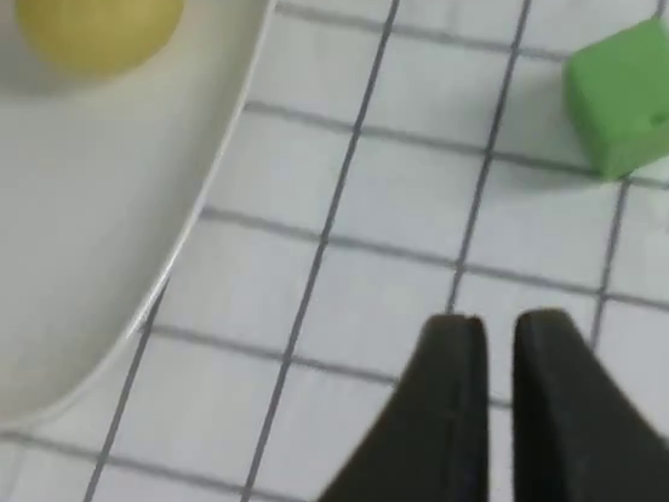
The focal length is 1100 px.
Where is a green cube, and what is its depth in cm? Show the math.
Pixel: (630, 96)
Edges: (604, 37), (661, 158)
Apparent size = √((661 - 604)² + (158 - 37)²) = 134 px
Actual size ≈ 4.3 cm
Depth = focal length × actual size / apparent size = 1100 × 4.3 / 134 = 35.3 cm
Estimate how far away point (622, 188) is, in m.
0.359
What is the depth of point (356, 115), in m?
0.378
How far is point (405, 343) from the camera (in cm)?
34.6
